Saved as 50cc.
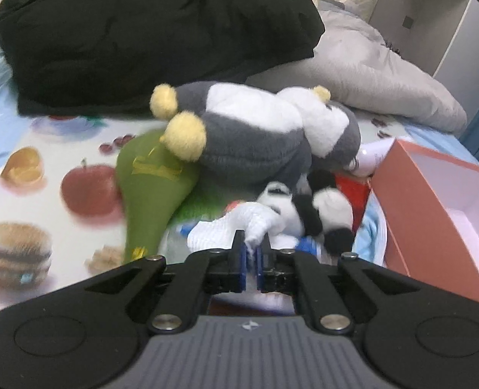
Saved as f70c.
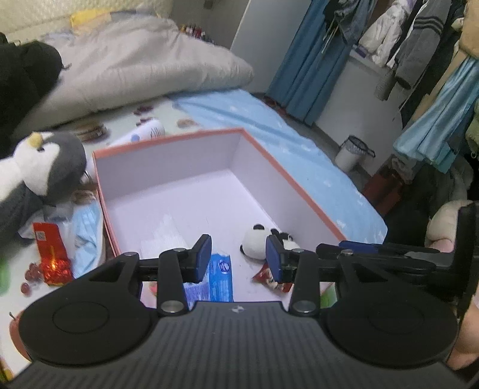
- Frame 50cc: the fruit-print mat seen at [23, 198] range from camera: 27.1 centimetres
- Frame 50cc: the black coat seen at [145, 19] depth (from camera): 38.3 centimetres
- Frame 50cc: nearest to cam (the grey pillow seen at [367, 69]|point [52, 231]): point [52, 231]
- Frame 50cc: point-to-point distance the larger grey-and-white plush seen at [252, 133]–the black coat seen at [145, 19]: 28.1 centimetres
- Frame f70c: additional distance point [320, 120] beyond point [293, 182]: 181.5 centimetres
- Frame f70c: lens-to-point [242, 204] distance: 47.4 centimetres
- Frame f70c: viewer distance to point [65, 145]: 30.1 centimetres
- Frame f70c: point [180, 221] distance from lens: 40.0 centimetres
